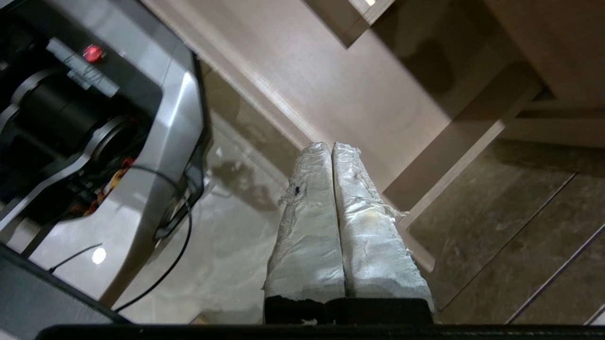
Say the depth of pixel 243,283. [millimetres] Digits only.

818

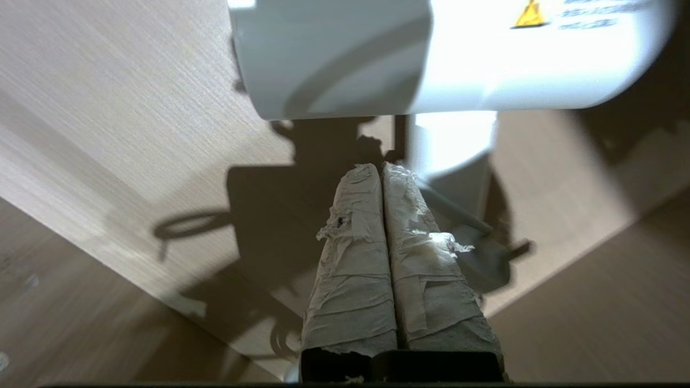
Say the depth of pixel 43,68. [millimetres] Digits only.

147

